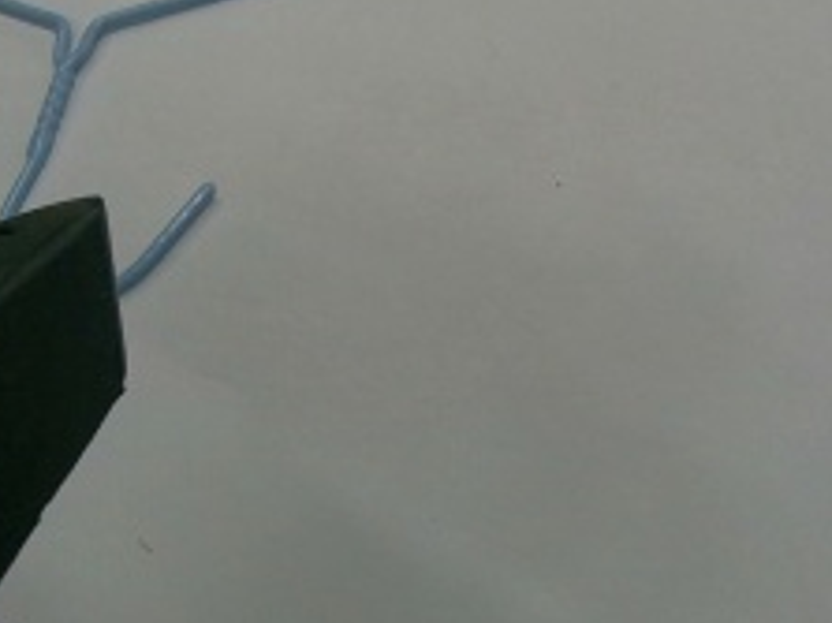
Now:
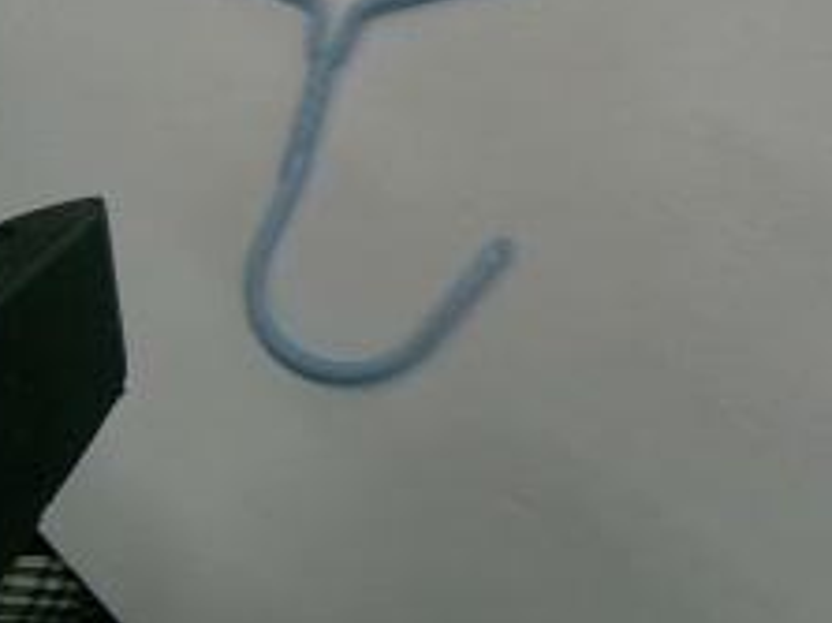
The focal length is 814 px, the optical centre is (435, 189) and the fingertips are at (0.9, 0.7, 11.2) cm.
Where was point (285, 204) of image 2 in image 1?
[31, 174]
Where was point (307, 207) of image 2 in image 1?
[50, 175]
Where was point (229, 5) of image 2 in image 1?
out of view
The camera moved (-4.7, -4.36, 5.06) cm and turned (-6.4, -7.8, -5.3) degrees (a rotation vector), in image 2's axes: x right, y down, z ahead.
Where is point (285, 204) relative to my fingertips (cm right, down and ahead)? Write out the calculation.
Match in image 1: (31, 174)
Lens distortion: small
Without the rotation = (31, 174) rotated by (6.4, 7.8, 5.3) degrees = (165, 55)
Shift in y = 55 - 204 = -149 px
Pixels from centre = 55 - 189 = -134 px
Depth = (focal length × move down - pixels from centre × move ahead) / shift = (814 × (-4.36) - (-134) × 5.06) / (-149) = (-3549.04 - (-678.04)) / (-149) = -2871 / (-149) = 19.3 cm
Right of the camera = (x - centre x) × depth / focal length = (285 - 435) × 19.3 / 814 = -3.6 cm
Down from the camera = (y - centre y) × depth / focal length = (204 - 189) × 19.3 / 814 = 0.4 cm
From the fingertips = (right, down, depth) - fingertips = (-3.6, 0.4, 19.3) - (0.9, 0.7, 11.2) = (-4.5, -0.3, 8.1) cm
If I closed now, would that point be between the fingertips? no
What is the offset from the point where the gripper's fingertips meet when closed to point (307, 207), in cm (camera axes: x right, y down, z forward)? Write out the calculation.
Match in image 1: (50, 175)
Lens distortion: small
Without the rotation = (50, 175) rotated by (6.4, 7.8, 5.3) degrees = (182, 57)
Shift in y = 57 - 207 = -150 px
Pixels from centre = 57 - 189 = -132 px
Depth = (focal length × move down - pixels from centre × move ahead) / shift = (814 × (-4.36) - (-132) × 5.06) / (-150) = (-3549.04 - (-667.92)) / (-150) = -2881.12 / (-150) = 19.2 cm
Right of the camera = (x - centre x) × depth / focal length = (307 - 435) × 19.2 / 814 = -3.0 cm
Down from the camera = (y - centre y) × depth / focal length = (207 - 189) × 19.2 / 814 = 0.4 cm
From the fingertips = (right, down, depth) - fingertips = (-3.0, 0.4, 19.2) - (0.9, 0.7, 11.2) = (-3.9, -0.3, 8.0) cm
If I closed now, would that point be between the fingertips? no
